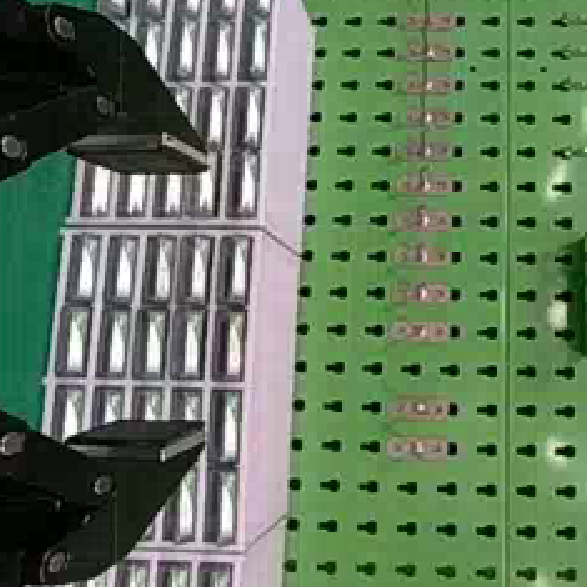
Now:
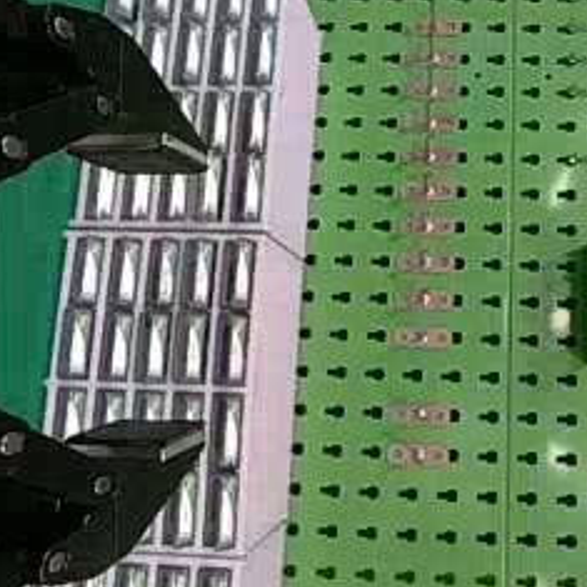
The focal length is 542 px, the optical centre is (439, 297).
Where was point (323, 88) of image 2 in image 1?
[318, 83]
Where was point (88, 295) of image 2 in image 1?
[85, 293]
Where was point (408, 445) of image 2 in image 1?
[407, 439]
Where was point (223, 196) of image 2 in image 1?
[219, 191]
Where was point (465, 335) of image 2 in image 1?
[463, 329]
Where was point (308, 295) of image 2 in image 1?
[305, 291]
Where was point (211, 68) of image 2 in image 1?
[205, 64]
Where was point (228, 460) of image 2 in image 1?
[228, 456]
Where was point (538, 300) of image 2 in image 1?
[535, 293]
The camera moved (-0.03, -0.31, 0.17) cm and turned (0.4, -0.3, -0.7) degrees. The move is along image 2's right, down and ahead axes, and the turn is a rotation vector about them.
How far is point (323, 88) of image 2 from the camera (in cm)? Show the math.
Same point in image 1: (318, 83)
Lens distortion: small
With the camera's turn undone = (318, 83) rotated by (-0.4, 0.3, 0.7) degrees = (324, 86)
Disparity in y = 86 − 88 = -2 px, too small to triangulate
Depth ≈ 77.7 cm
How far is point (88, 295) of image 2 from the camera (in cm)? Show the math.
Same point in image 1: (85, 293)
Lens distortion: small
With the camera's turn undone = (85, 293) rotated by (-0.4, 0.3, 0.7) degrees = (89, 292)
Disparity in y = 292 − 295 = -3 px, too small to triangulate
Depth ≈ 56.8 cm
